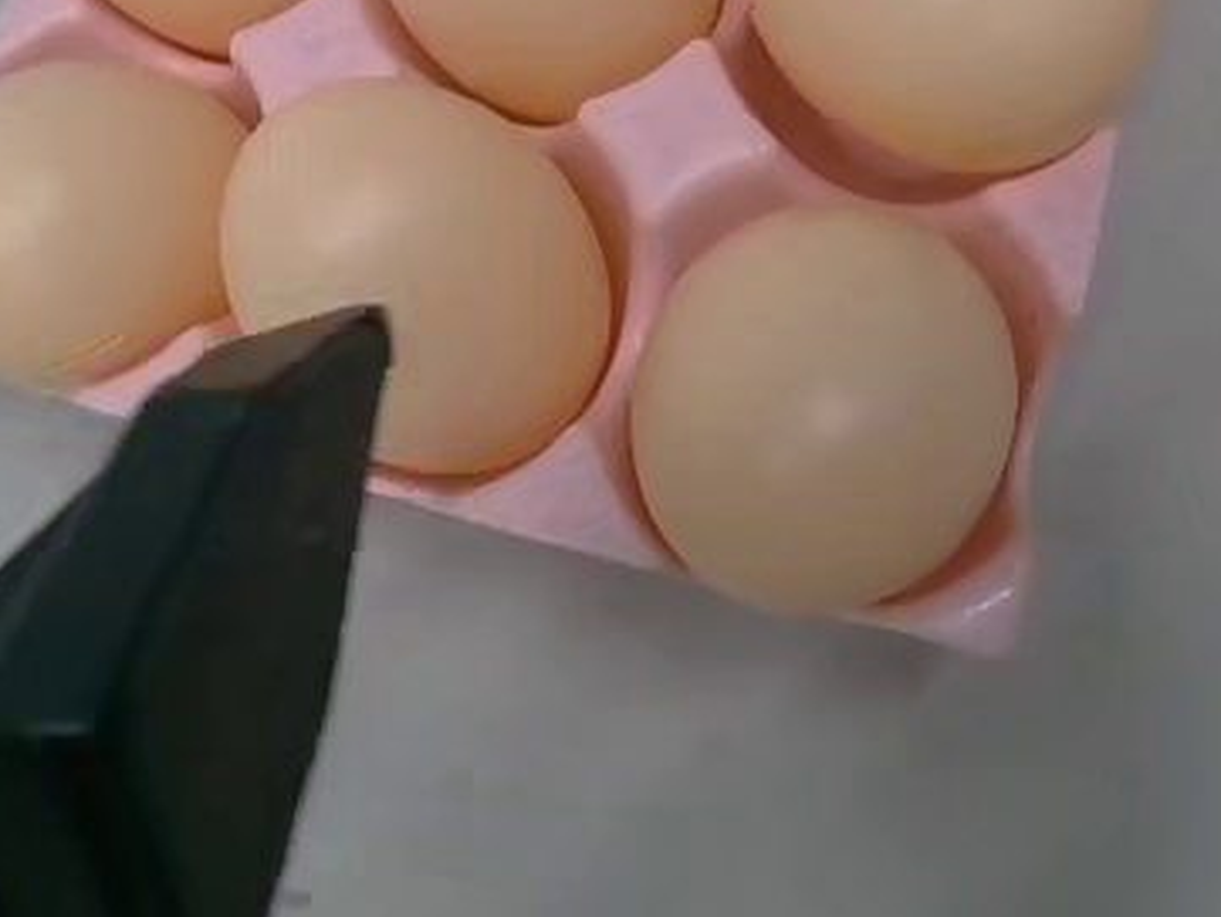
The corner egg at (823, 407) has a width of 3.6 centimeters.
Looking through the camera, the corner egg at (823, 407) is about 11.4 centimeters away.
